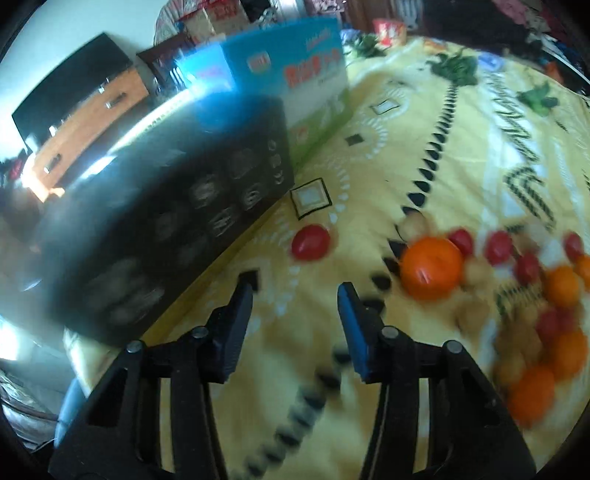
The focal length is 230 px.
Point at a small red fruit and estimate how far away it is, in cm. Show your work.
Position in the image: (311, 242)
Edges: (291, 242), (332, 242)
Apparent span = 332 - 291 = 41 px
Physical span ≈ 3.0 cm
Depth = focal length · physical span / apparent span = 230 · 3.0 / 41 = 16.8 cm
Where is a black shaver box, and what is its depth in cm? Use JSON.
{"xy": [165, 221], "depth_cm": 10.1}
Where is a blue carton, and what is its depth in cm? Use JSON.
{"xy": [295, 66], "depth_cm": 16.6}
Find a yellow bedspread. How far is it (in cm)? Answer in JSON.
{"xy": [369, 166], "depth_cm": 20.3}
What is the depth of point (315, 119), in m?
0.223
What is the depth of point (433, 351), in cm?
6.4
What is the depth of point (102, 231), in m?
0.076
